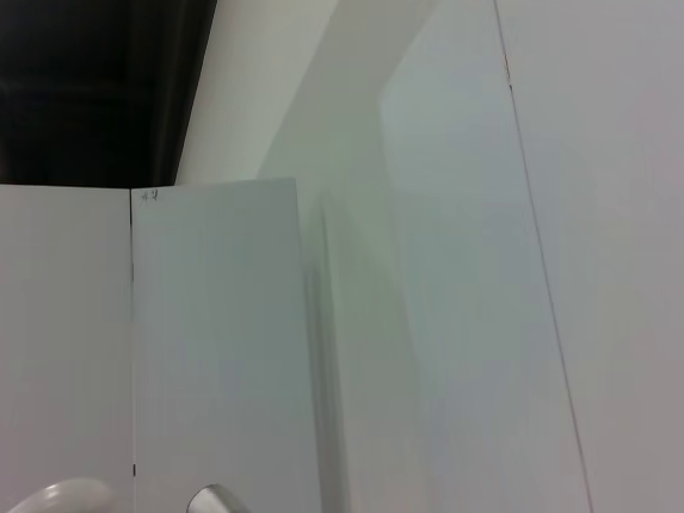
### Give me the depth of pixel column 124, row 350.
approximately 144 cm

### From the camera, how far is pixel column 178, row 142?
approximately 326 cm

### Which of the two, pixel column 473, row 510 or pixel column 283, row 257, is further from the camera?
pixel column 283, row 257

### What's the range from the camera to pixel column 299, row 190?
approximately 160 cm

### Can you see whether pixel column 184, row 274 or pixel column 250, row 97 is farther from the camera?
pixel column 250, row 97

### how far is pixel column 178, row 142 from pixel column 250, row 97 in real life
approximately 135 cm

### Roughly how far is pixel column 124, row 350 from pixel column 299, row 190 in the actual scene?
approximately 50 cm

